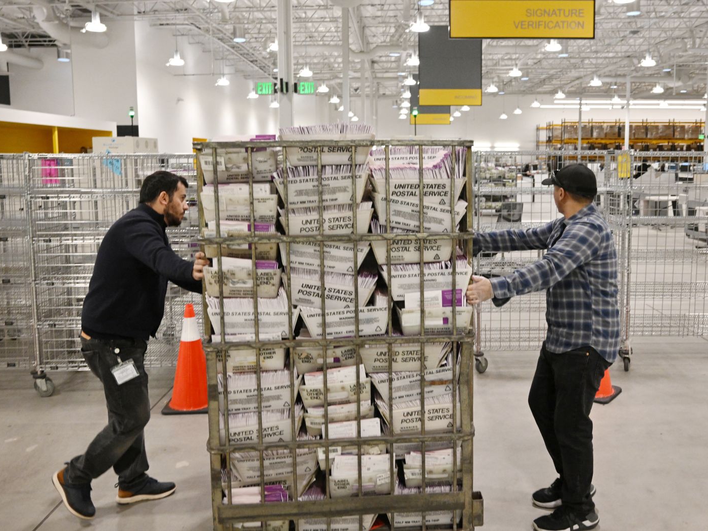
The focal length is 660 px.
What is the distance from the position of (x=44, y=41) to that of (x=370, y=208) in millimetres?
23647

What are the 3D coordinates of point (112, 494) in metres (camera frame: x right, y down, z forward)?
(-1.46, 1.39, 3.98)

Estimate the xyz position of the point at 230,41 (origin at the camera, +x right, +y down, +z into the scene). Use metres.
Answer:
(-4.76, -8.64, 25.42)

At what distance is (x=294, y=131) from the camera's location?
8.44 feet

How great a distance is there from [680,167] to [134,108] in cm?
1766

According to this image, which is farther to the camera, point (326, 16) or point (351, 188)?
point (326, 16)

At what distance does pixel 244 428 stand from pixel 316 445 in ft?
0.93

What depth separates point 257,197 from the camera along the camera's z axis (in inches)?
96.5

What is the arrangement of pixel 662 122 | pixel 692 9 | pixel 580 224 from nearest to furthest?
1. pixel 580 224
2. pixel 692 9
3. pixel 662 122

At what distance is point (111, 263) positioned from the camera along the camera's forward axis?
3.41 m

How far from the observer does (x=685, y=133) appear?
118 feet

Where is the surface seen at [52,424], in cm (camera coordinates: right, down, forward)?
(-232, 122, 504)

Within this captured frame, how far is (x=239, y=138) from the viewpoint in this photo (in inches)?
102

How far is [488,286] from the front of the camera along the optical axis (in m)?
2.69

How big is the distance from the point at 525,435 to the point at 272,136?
3.14 metres

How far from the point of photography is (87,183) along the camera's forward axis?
587 cm

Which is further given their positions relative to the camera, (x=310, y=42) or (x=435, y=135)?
(x=435, y=135)

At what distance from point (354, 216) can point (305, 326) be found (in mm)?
495

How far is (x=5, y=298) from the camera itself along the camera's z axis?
6.20m

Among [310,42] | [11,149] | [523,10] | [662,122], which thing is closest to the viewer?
[523,10]

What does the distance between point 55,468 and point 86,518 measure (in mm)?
811

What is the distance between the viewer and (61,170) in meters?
6.06

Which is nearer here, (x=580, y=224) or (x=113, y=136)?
(x=580, y=224)
